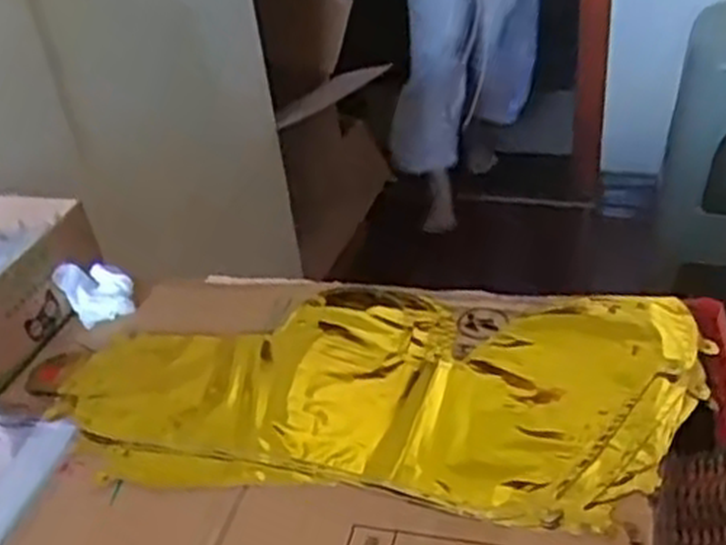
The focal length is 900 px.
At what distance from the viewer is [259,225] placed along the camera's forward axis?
5.059 feet

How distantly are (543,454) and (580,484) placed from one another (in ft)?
0.11

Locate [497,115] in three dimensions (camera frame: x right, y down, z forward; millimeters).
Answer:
(390, -435, 2660)

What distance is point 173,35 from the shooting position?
1.31 m

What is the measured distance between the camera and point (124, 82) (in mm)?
1305

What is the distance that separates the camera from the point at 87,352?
0.69 metres

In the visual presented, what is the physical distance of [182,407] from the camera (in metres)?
0.63

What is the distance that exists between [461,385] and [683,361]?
0.16 metres

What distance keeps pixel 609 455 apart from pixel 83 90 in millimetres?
986

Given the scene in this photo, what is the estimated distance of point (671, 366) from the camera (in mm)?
610

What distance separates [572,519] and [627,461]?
0.206 ft

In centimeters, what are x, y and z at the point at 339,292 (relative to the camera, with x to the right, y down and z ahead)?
(-1.8, 1.9, 71.9)

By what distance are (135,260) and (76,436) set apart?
856mm

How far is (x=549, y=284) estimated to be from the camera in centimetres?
235.5

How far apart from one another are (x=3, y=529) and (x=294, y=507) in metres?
0.18

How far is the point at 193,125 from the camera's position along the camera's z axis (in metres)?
1.41

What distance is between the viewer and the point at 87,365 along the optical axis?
0.67 meters

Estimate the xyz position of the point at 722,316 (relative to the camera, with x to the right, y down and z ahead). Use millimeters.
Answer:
(439, 56, 1085)
